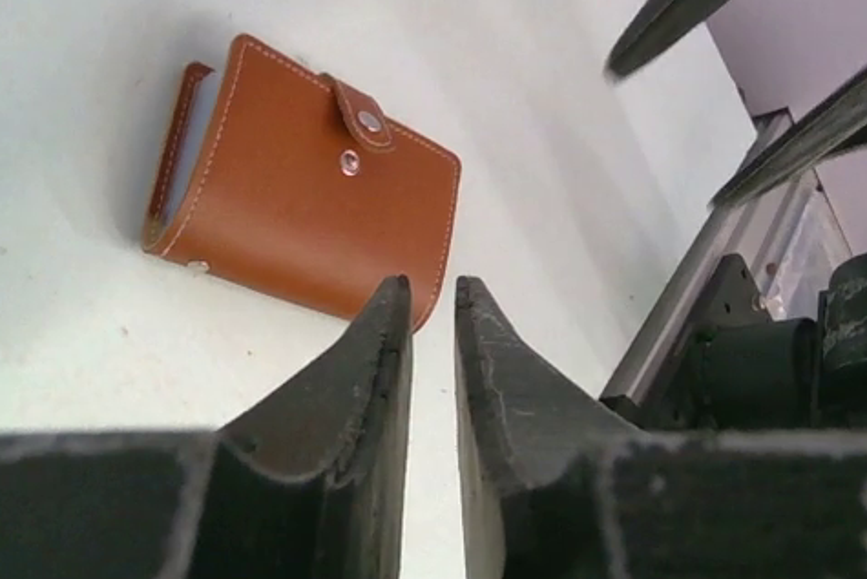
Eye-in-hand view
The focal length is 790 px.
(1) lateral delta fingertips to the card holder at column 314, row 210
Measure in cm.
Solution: Left by 4.0cm.
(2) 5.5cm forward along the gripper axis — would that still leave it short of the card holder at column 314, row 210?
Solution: Yes.
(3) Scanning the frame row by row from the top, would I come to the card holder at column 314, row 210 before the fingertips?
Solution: Yes.
